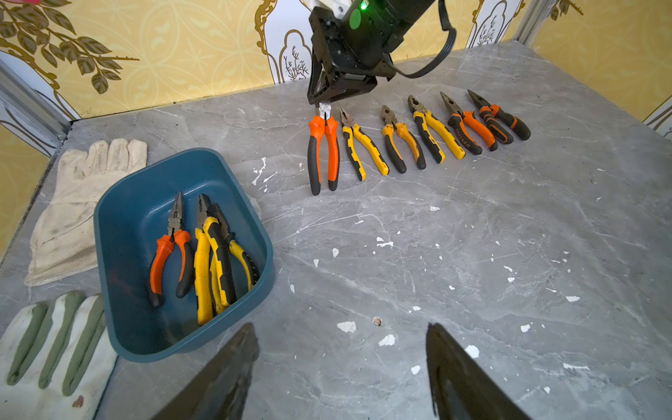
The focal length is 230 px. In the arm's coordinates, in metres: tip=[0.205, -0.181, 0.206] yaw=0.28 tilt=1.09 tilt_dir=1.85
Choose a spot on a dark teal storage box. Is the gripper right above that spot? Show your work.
Dark teal storage box: at (109, 203)
Where the gripper would land: (337, 365)
Error right in the image ≈ -0.303 m
Error up in the image ≈ 0.166 m
Image right, in the arm's axes = (cos(yaw), sin(yaw)) = (cos(0.28), sin(0.28)) = (0.961, 0.276)
Image up, in the arm's axes = (-sin(yaw), cos(yaw)) = (-0.276, 0.961)
Move = error right × image right + error up × image up = -0.303 × (0.961, 0.276) + 0.166 × (-0.276, 0.961) = (-0.337, 0.076) m
New position = tip + move = (0.205, -0.181) + (-0.337, 0.076) = (-0.132, -0.105) m
Distance to move = √((-0.337)² + 0.076²) = 0.345 m
Lined up (within 0.02 m)? 0.345 ≥ 0.02, so no
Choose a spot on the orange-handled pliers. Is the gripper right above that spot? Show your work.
Orange-handled pliers: at (333, 153)
Where the gripper would land: (337, 365)
Error right in the image ≈ -0.007 m
Error up in the image ≈ 0.244 m
Image right, in the arm's axes = (cos(yaw), sin(yaw)) = (cos(0.28), sin(0.28)) = (0.961, 0.276)
Image up, in the arm's axes = (-sin(yaw), cos(yaw)) = (-0.276, 0.961)
Move = error right × image right + error up × image up = -0.007 × (0.961, 0.276) + 0.244 × (-0.276, 0.961) = (-0.074, 0.233) m
New position = tip + move = (0.205, -0.181) + (-0.074, 0.233) = (0.131, 0.052) m
Distance to move = √((-0.074)² + 0.233²) = 0.244 m
Lined up (within 0.02 m)? 0.244 ≥ 0.02, so no
